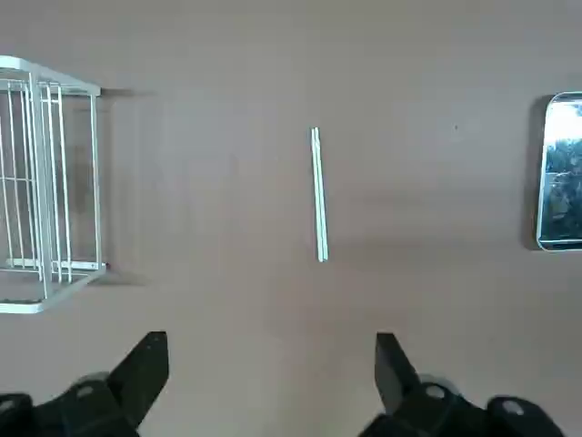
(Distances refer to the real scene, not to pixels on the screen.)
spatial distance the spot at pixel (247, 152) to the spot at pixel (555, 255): 57.6 centimeters
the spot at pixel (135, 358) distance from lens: 11.6 centimeters
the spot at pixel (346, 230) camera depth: 62.1 centimeters
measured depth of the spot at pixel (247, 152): 60.1 centimeters
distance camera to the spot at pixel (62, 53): 57.6 centimeters
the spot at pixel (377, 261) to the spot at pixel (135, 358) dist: 55.3 centimeters
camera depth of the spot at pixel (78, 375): 66.6 centimeters
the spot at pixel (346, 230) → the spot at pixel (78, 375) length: 57.4 centimeters
